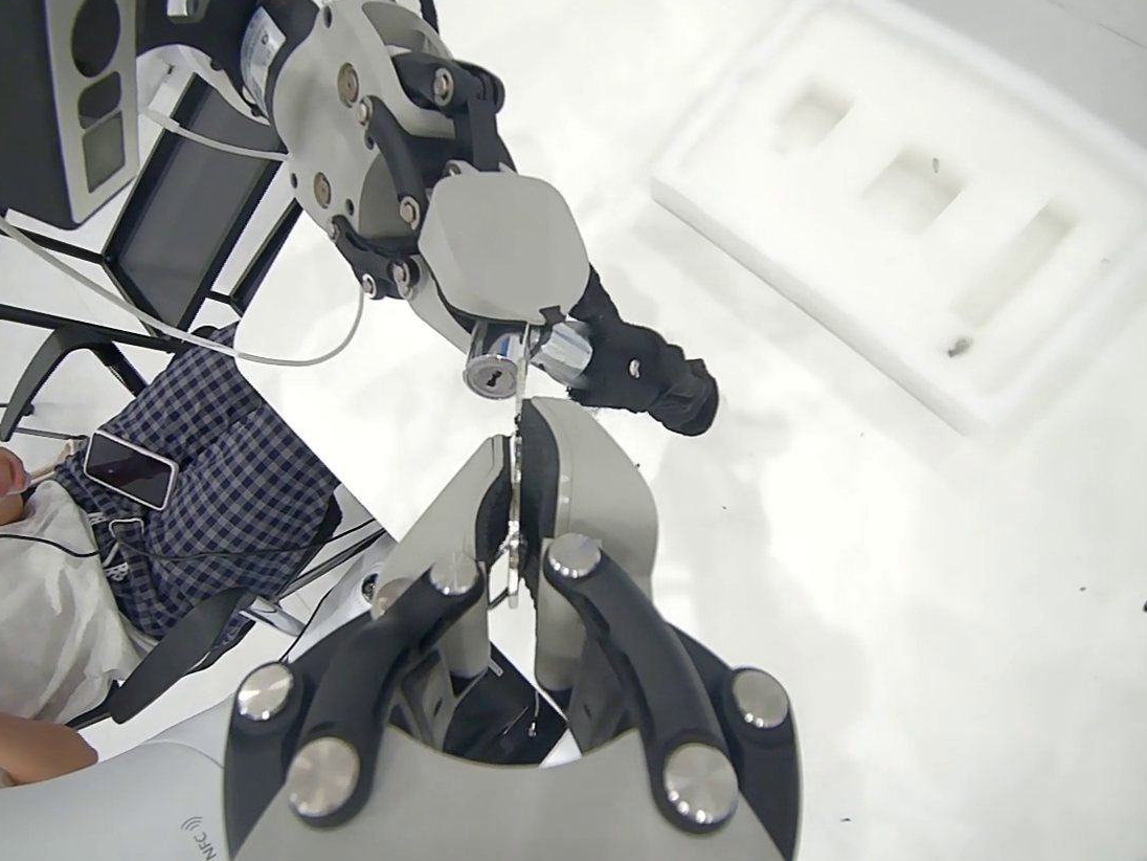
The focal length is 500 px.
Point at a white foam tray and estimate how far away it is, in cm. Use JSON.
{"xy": [925, 214], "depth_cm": 32.7}
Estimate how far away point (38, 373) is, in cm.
77.5
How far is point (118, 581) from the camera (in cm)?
67.0
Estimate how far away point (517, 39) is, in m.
0.484
